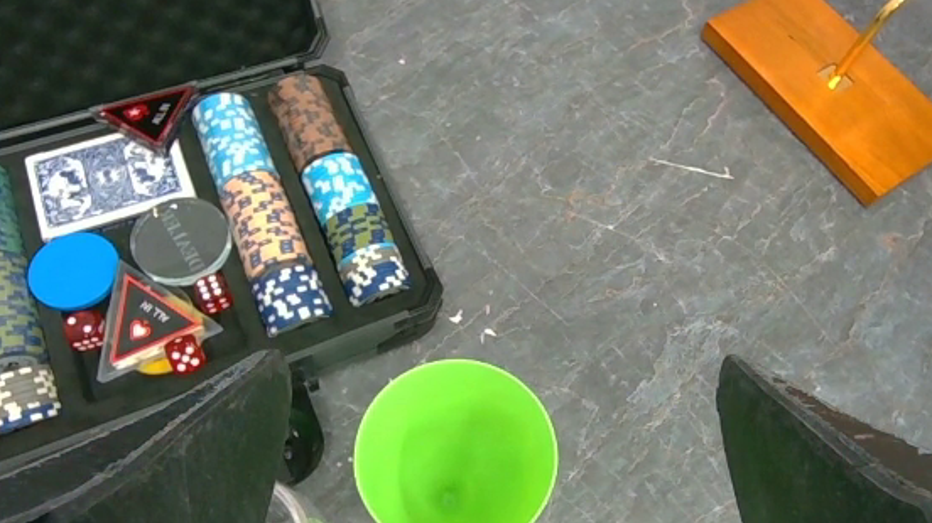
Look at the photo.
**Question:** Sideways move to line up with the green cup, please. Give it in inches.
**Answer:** 1.1 inches to the left.

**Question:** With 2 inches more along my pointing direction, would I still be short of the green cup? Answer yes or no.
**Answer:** Yes.

